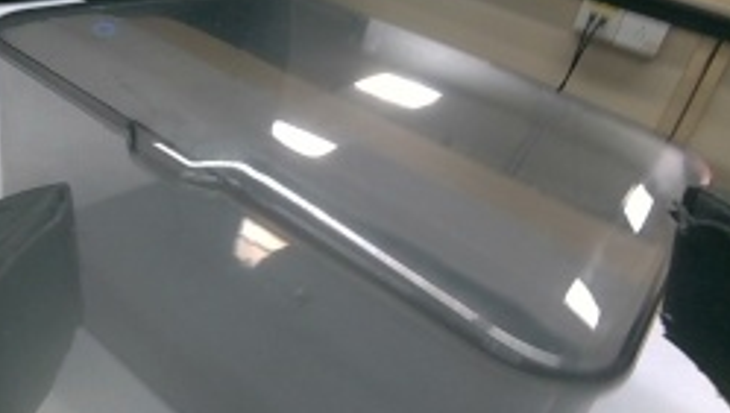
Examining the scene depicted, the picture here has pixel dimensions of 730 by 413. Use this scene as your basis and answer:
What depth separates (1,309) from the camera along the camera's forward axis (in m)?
0.068

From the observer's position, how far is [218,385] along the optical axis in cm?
20.1

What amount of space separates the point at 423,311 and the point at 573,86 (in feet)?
4.533

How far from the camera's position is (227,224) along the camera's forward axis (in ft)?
0.567

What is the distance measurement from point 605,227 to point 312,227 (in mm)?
88

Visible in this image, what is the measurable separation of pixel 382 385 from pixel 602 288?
0.058m

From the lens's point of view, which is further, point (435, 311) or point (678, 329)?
point (435, 311)

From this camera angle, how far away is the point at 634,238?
189mm

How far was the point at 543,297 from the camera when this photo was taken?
150 millimetres

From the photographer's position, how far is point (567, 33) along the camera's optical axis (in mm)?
1384

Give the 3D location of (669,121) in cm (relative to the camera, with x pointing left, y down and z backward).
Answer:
(-62.9, -17.9, -136.5)

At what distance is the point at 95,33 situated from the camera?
0.746 ft

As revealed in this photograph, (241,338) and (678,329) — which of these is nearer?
(678,329)

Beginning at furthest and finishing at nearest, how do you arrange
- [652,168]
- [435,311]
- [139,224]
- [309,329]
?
[652,168]
[139,224]
[309,329]
[435,311]

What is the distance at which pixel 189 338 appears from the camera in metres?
0.201

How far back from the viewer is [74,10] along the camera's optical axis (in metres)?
0.242

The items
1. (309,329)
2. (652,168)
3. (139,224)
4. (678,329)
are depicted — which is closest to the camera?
(678,329)

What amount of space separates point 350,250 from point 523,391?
48 millimetres

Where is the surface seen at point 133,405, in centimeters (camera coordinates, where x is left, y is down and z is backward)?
(8.0, 6.9, -21.8)

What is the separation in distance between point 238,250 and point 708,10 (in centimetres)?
99.2

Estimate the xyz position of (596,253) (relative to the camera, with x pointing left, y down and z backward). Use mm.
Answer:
(-61, 12, -175)

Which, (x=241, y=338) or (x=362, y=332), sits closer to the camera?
(x=362, y=332)

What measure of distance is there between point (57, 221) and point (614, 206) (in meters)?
0.169
